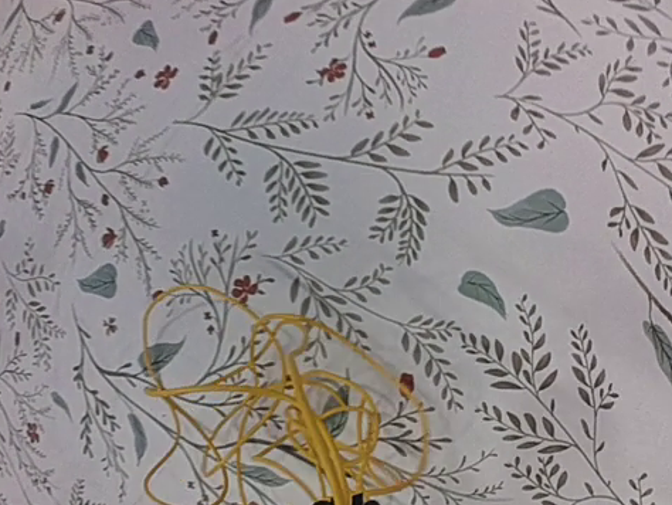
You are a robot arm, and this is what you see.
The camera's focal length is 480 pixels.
Q1. Range to the worktop near (566, 105)?
A1. 187 mm

Q2. Pixel (447, 417) closer than 100 mm to the lens?
A2. no

Q3. Pixel (19, 227) or pixel (536, 166), farther from camera?
A3. pixel (19, 227)

Q4. What's the distance from my viewpoint to pixel (287, 372)?
A4. 204 mm

Q5. Are the camera and pixel (494, 118) separated by more than 90 mm?
A5. yes

